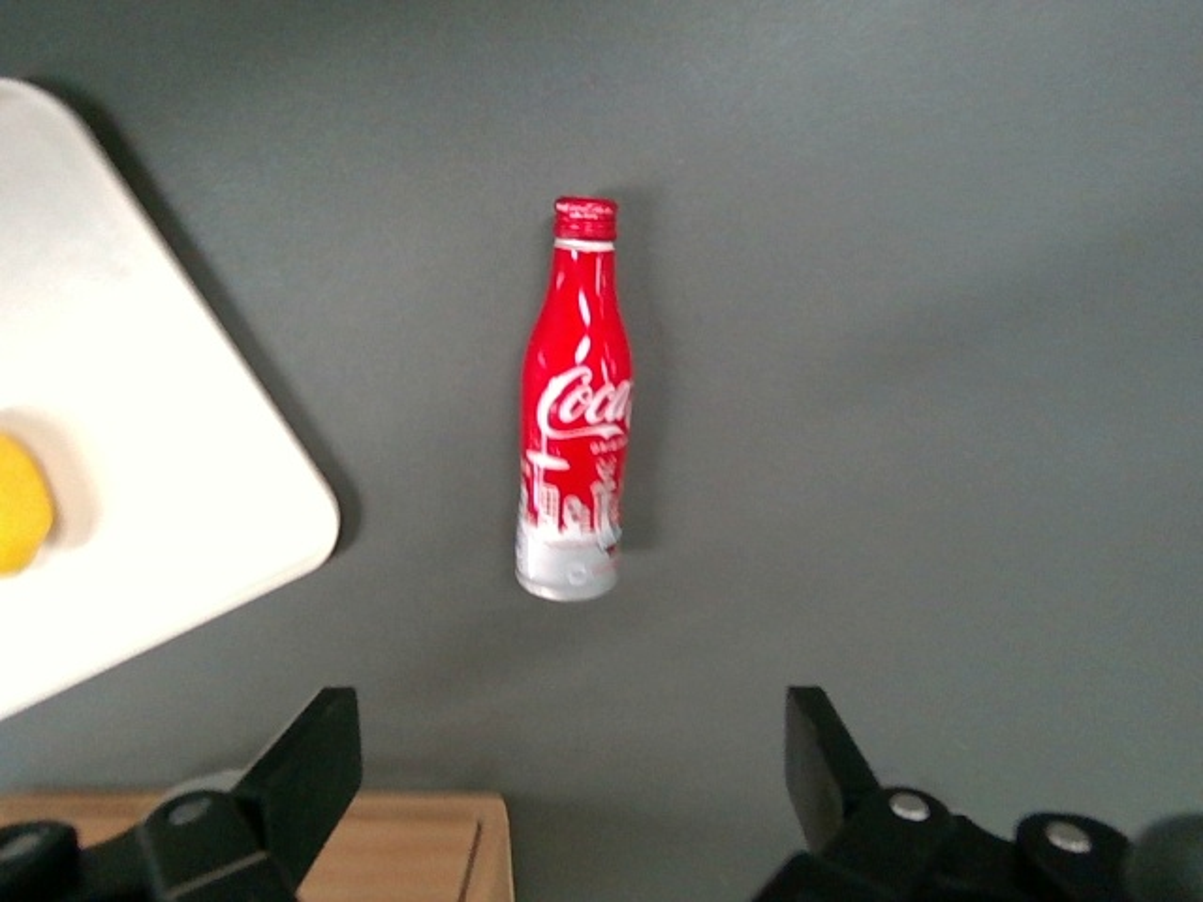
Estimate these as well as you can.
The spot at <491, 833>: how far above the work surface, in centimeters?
2.9
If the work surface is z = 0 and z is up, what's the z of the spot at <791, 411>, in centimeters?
0.0
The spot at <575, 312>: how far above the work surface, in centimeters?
4.4
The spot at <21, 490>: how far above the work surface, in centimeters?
2.1
